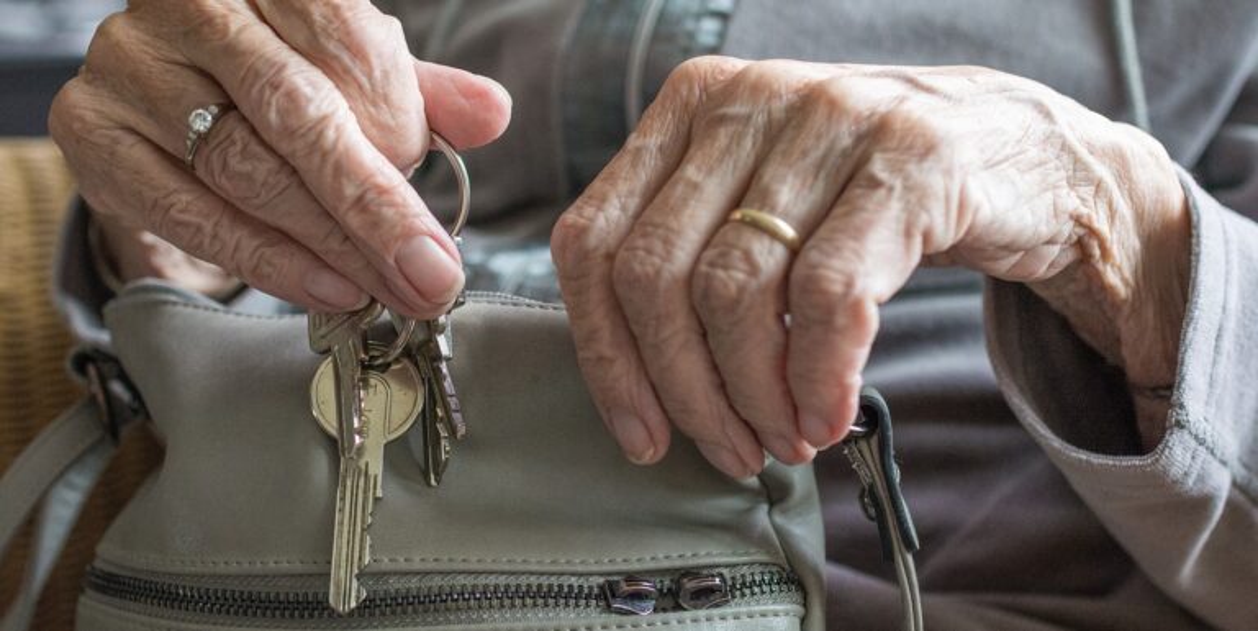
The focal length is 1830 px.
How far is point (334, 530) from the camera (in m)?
0.452
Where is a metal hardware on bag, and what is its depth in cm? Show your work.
Position in the image: (110, 390)
Edge pixels: (85, 349), (128, 423)
Size in pixels = sqrt((128 - 85)^2 + (423 - 349)^2) = 86 px
Real size: about 2.5 cm
Depth = focal length * real size / size in pixels = 1830 * 2.5 / 86 = 53.2 cm
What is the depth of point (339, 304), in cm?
45.8
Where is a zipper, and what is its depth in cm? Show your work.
Position in the image: (447, 594)
Edge pixels: (84, 589), (801, 594)
Size in pixels = sqrt((801 - 84)^2 + (594 - 589)^2) = 717 px
Real size: about 17.5 cm
Depth = focal length * real size / size in pixels = 1830 * 17.5 / 717 = 44.7 cm
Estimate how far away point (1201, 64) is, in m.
0.548
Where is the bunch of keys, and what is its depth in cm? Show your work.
Position in the image: (380, 408)
Edge pixels: (338, 612), (443, 140)
Size in pixels = sqrt((443 - 338)^2 + (612 - 140)^2) = 484 px
Real size: about 12.2 cm
Depth = focal length * real size / size in pixels = 1830 * 12.2 / 484 = 46.1 cm
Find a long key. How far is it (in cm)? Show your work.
Position in the image: (364, 463)
Edge pixels: (338, 610), (377, 348)
Size in pixels = sqrt((377 - 338)^2 + (610 - 348)^2) = 265 px
Real size: about 6.7 cm
Depth = focal length * real size / size in pixels = 1830 * 6.7 / 265 = 46.3 cm
